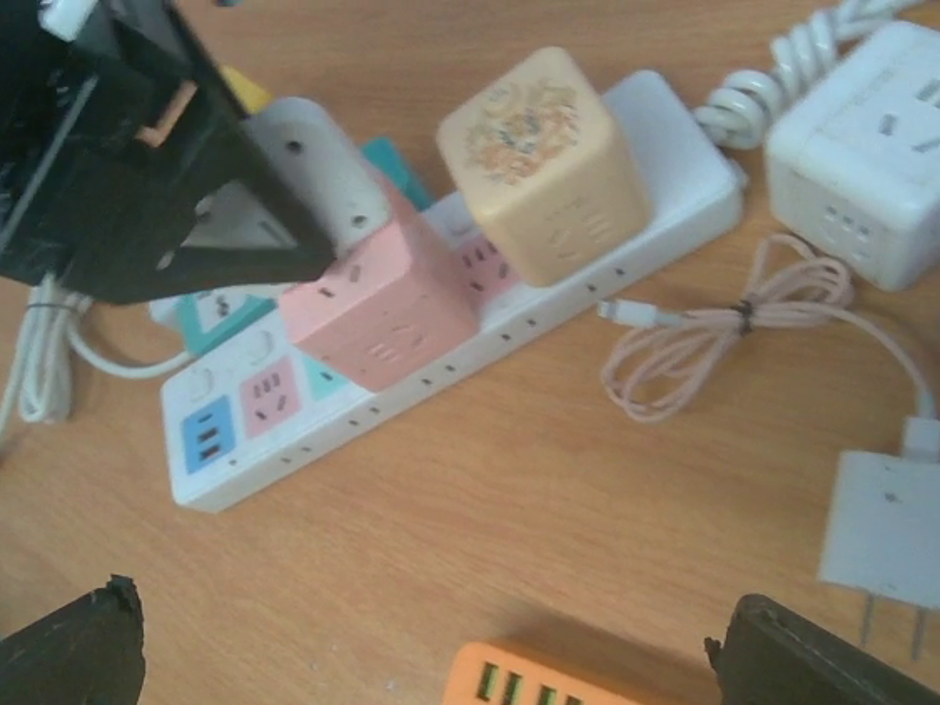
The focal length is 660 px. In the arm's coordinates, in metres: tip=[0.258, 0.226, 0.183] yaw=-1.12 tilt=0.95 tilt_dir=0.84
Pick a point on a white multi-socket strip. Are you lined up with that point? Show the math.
White multi-socket strip: pixel (254, 410)
Spot straight below the gripper: (658, 655)
Gap right in the picture ≈ -0.174 m
Gap up in the picture ≈ 0.116 m
Picture right, in the arm's axes = (cos(yaw), sin(yaw)) = (cos(-1.12), sin(-1.12)) = (0.436, -0.900)
Picture up, in the arm's axes = (-sin(yaw), cos(yaw)) = (0.900, 0.436)
Move = gap right × picture right + gap up × picture up = -0.174 × (0.436, -0.900) + 0.116 × (0.900, 0.436) = (0.029, 0.207) m
Goal = tip + move = (0.258, 0.226) + (0.029, 0.207) = (0.287, 0.433) m
Length of the move = √(0.029² + 0.207²) = 0.209 m
Lined up (within 0.02 m)? 0.209 ≥ 0.02, so no
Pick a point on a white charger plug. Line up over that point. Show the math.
White charger plug: pixel (867, 157)
Spot straight below the gripper: (658, 655)
Gap right in the picture ≈ 0.093 m
Gap up in the picture ≈ 0.138 m
Picture right, in the arm's axes = (cos(yaw), sin(yaw)) = (cos(-1.12), sin(-1.12)) = (0.436, -0.900)
Picture up, in the arm's axes = (-sin(yaw), cos(yaw)) = (0.900, 0.436)
Move = gap right × picture right + gap up × picture up = 0.093 × (0.436, -0.900) + 0.138 × (0.900, 0.436) = (0.165, -0.024) m
Goal = tip + move = (0.258, 0.226) + (0.165, -0.024) = (0.423, 0.202) m
Length of the move = √(0.165² + (-0.024)²) = 0.167 m
Lined up before moving (within 0.02 m)? 0.167 ≥ 0.02, so no
